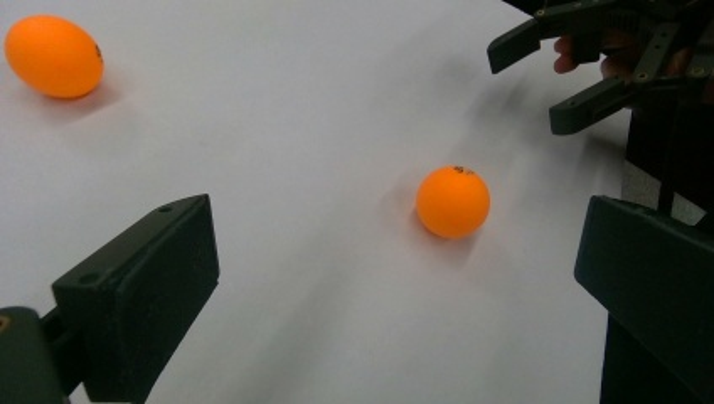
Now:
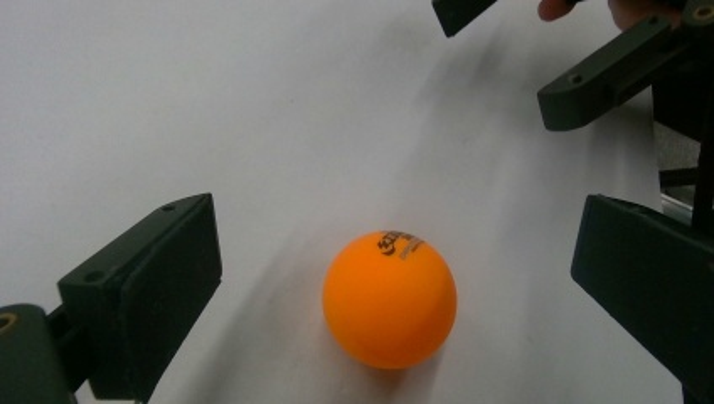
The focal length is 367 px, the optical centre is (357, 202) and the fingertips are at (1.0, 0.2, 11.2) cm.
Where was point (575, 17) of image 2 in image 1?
[577, 74]
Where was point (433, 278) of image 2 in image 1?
[479, 189]
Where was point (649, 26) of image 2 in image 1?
[613, 79]
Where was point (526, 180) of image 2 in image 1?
[531, 175]
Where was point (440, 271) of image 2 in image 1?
[483, 188]
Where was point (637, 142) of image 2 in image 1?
[611, 167]
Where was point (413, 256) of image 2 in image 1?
[471, 175]
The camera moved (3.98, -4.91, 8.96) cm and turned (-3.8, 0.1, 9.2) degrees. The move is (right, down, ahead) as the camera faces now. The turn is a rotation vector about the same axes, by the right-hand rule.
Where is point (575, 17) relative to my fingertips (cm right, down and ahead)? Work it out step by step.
Match in image 1: (577, 74)
Lens distortion: small, but the point shifts too little to triangulate reliably
Depth by eye ≈ 27.7 cm
Right of the camera ≈ 16.7 cm
Down from the camera ≈ -14.1 cm
Offset = (right, down, depth) − fingertips = (16.7, -14.1, 27.7) − (1.0, 0.2, 11.2) = (15.7, -14.3, 16.5) cm
Is that point where the fingertips would close? no
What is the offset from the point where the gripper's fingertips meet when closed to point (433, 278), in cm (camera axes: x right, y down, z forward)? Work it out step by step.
Match in image 1: (479, 189)
Lens distortion: small
Without the rotation = (479, 189) rotated by (3.8, -0.1, -9.2) degrees = (473, 145)
Parallax in y = 145 − 278 = -133 px
Pixels from centre = 145 − 202 = -57 px
Depth = (focal length × move down − pixels from centre × move ahead) ÷ parallax = (367 × (-4.91) − (-57) × 8.96) ÷ (-133) = (-1801.97 − (-510.72)) ÷ (-133) = -1291.25 ÷ (-133) = 9.7 cm
Right of the camera = (x − centre x) × depth ÷ focal length = (433 − 357) × 9.7 ÷ 367 = 2.0 cm
Down from the camera = (y − centre y) × depth ÷ focal length = (278 − 202) × 9.7 ÷ 367 = 2.0 cm
Offset = (right, down, depth) − fingertips = (2.0, 2.0, 9.7) − (1.0, 0.2, 11.2) = (1.0, 1.8, -1.5) cm
Is that point where the fingertips would close? maybe
